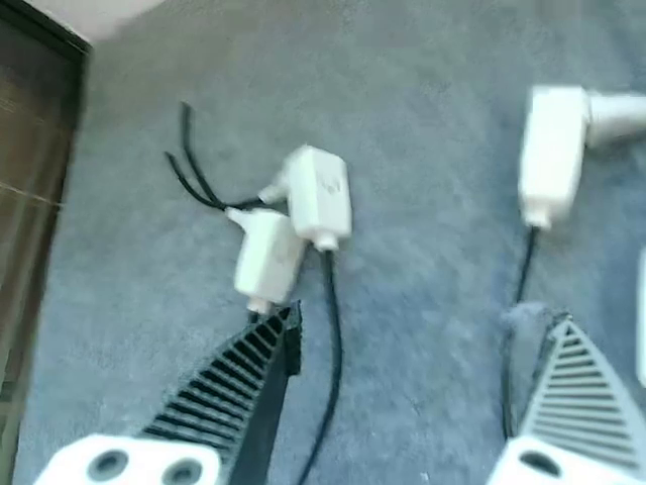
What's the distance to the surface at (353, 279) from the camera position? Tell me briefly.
The surface at (353, 279) is at a depth of 28.0 cm.
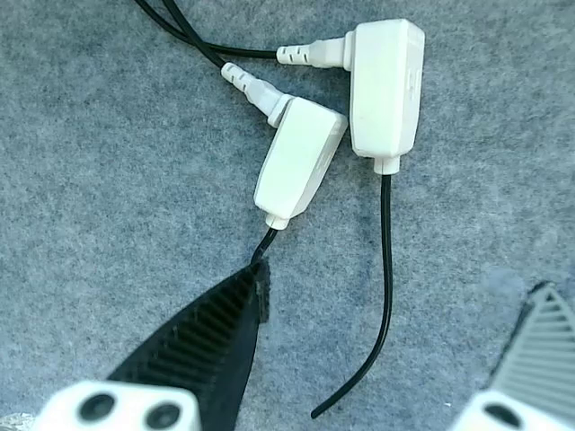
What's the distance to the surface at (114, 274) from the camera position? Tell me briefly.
The surface at (114, 274) is at a depth of 24.2 cm.
